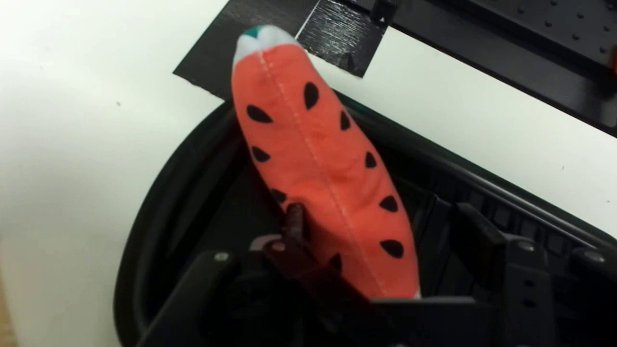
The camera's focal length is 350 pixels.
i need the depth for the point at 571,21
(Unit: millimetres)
300 mm.
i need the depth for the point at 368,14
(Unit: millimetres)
244 mm.
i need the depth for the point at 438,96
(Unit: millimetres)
231 mm.
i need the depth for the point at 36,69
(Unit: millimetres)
196 mm.
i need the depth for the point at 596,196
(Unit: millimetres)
227 mm.
